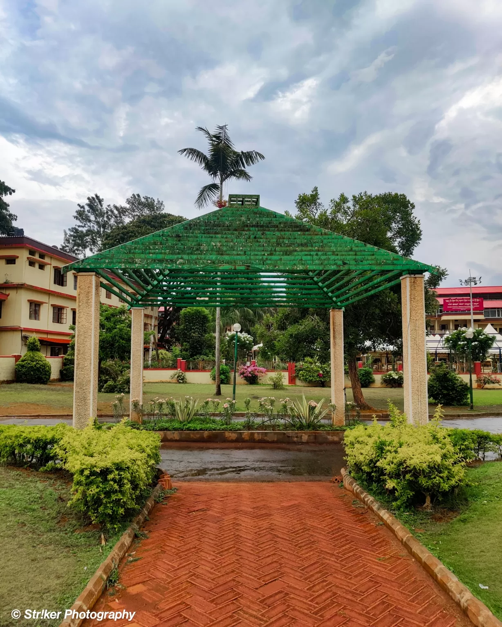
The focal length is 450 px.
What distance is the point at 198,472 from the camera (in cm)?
779

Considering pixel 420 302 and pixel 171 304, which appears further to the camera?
pixel 171 304

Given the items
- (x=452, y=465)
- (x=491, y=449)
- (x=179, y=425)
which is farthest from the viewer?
(x=179, y=425)

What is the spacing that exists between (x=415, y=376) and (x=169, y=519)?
15.4ft

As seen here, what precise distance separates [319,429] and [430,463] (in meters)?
6.75

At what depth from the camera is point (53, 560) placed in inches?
142

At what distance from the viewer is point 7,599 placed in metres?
2.99

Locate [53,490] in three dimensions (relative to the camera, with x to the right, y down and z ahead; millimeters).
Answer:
(-2300, 2057, 5195)

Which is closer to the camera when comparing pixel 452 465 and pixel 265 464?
pixel 452 465

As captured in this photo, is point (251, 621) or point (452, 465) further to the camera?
point (452, 465)

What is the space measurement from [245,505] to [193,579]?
2.02 metres

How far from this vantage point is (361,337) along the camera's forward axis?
1633cm

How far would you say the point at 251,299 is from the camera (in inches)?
457

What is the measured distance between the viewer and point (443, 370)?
64.7ft

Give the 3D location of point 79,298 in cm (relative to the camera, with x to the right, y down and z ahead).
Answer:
(-301, -27, 781)

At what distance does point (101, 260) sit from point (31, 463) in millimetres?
3345

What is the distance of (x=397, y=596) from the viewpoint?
3.27 metres

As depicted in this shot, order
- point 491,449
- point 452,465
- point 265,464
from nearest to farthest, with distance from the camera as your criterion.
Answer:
point 452,465 → point 491,449 → point 265,464

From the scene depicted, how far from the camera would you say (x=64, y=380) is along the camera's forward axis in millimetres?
28516

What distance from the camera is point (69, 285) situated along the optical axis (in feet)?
110

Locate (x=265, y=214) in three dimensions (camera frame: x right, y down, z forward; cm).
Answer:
(30, -198, 888)

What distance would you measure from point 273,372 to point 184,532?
86.2 ft

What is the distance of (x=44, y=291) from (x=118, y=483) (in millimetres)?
28381
